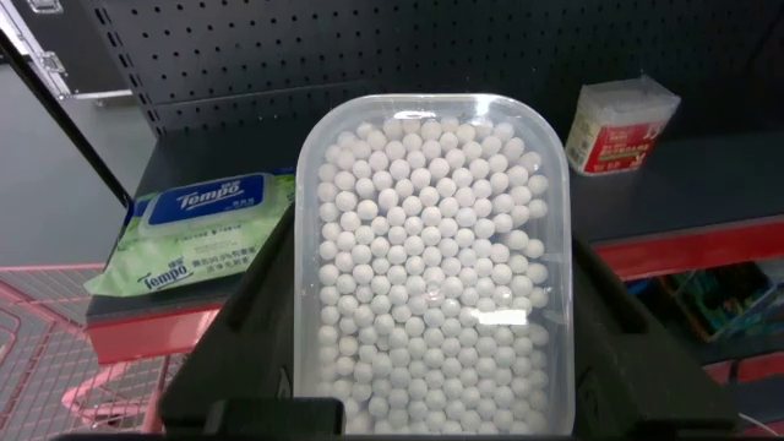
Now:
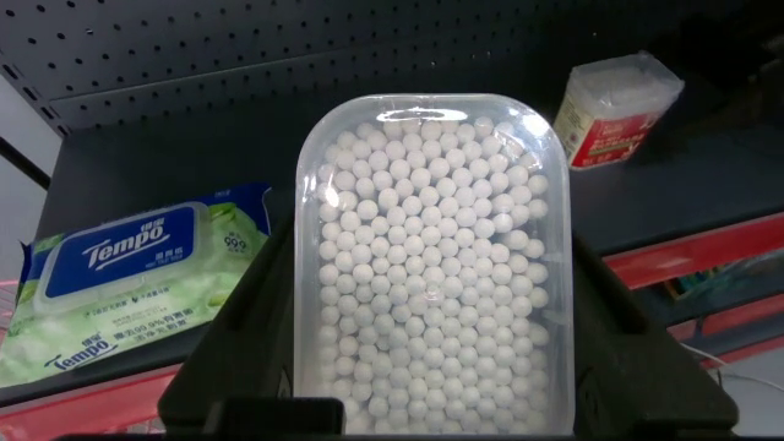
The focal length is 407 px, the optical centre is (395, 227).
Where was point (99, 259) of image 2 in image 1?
[189, 203]
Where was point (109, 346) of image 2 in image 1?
[187, 272]
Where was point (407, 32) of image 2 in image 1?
[444, 64]
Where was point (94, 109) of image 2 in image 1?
[187, 114]
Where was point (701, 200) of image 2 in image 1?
[705, 204]
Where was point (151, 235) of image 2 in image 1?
[229, 190]
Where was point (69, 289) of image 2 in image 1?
[166, 220]
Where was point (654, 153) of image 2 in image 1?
[662, 166]
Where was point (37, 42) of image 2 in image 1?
[157, 58]
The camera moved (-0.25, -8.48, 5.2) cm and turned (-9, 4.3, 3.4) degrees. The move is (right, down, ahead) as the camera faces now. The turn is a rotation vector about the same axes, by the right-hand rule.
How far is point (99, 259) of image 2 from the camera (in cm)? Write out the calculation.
In image 1: (189, 203)
Lens distortion: small
Without the rotation = (189, 203) rotated by (9, -4.3, -3.4) degrees = (141, 149)
Parallax in y = 149 - 259 = -110 px
Pixels from centre = 149 - 227 = -78 px
Depth = (focal length * move down - pixels from centre * move ahead) / parallax = (407 * (-8.48) - (-78) * 5.2) / (-110) = (-3451.36 - (-405.6)) / (-110) = -3045.76 / (-110) = 27.7 cm
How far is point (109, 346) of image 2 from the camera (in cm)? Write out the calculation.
In image 1: (187, 272)
Lens distortion: small
Without the rotation = (187, 272) rotated by (9, -4.3, -3.4) degrees = (150, 222)
Parallax in y = 222 - 346 = -124 px
Pixels from centre = 222 - 227 = -5 px
Depth = (focal length * move down - pixels from centre * move ahead) / parallax = (407 * (-8.48) - (-5) * 5.2) / (-124) = (-3451.36 - (-26)) / (-124) = -3425.36 / (-124) = 27.6 cm
